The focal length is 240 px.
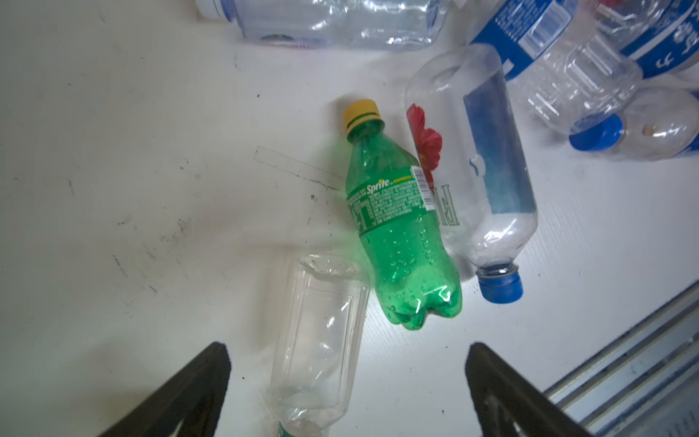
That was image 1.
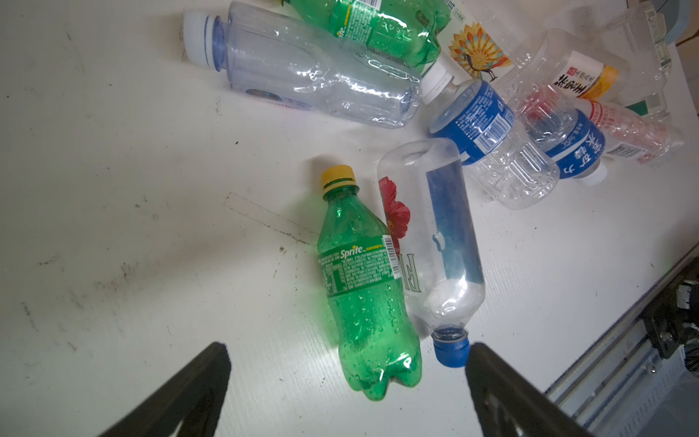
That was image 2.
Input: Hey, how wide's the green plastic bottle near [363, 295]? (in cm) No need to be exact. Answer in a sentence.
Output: I'd estimate 6 cm.
